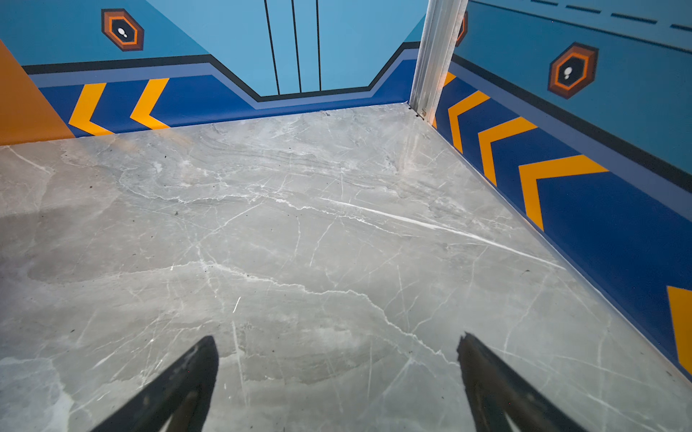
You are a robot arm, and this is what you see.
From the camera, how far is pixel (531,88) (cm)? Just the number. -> 28.3
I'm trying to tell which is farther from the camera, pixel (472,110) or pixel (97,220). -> pixel (472,110)
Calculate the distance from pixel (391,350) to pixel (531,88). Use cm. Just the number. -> 31.4
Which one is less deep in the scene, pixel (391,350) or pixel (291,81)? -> pixel (391,350)
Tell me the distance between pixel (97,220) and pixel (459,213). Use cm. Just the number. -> 36.6
